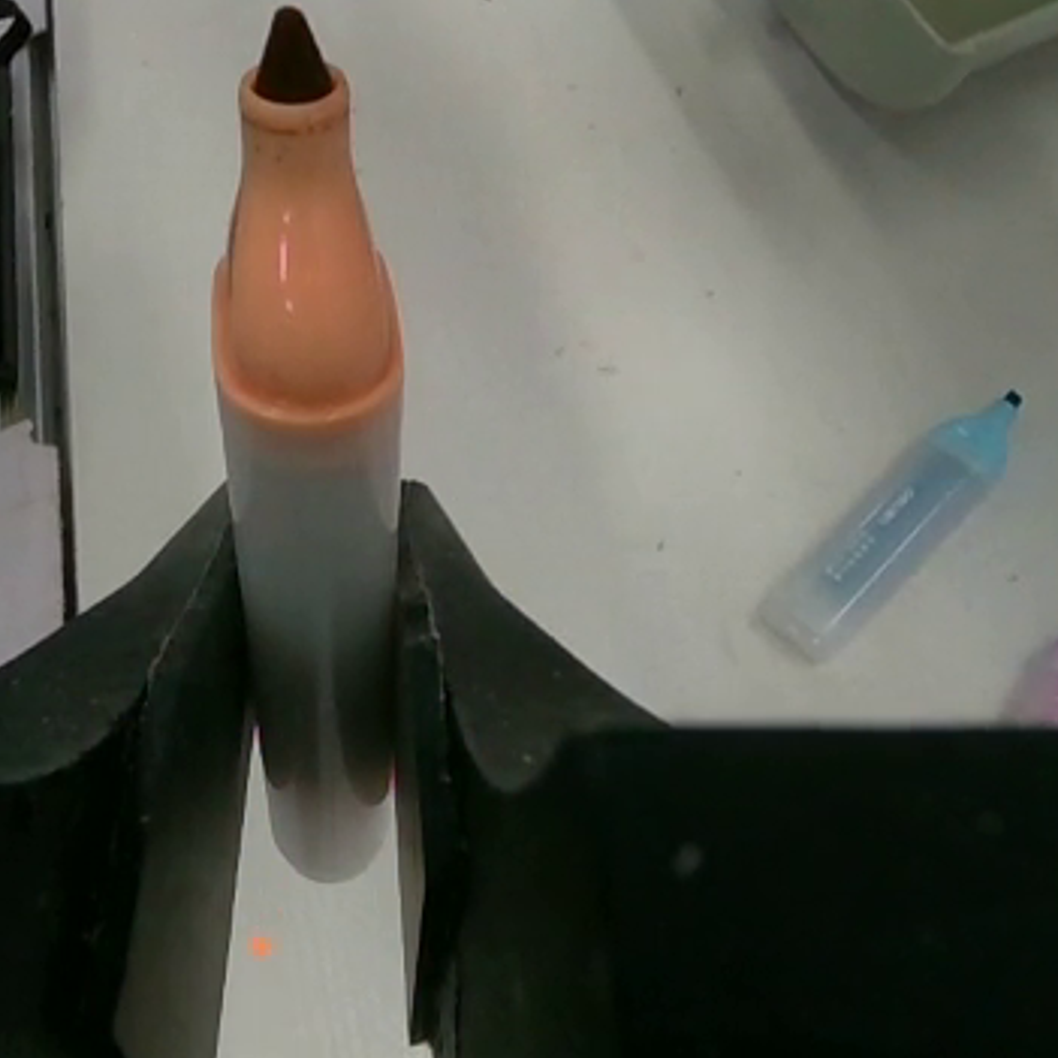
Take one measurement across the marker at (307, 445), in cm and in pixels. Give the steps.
Real size ≈ 1.4 cm
Opposite edges: (227, 454), (398, 435)
Size in the image = √((398 − 227)² + (454 − 435)²) = 172 px
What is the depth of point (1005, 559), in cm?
34.1
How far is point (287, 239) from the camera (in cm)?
8.2
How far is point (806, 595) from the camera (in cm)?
34.6
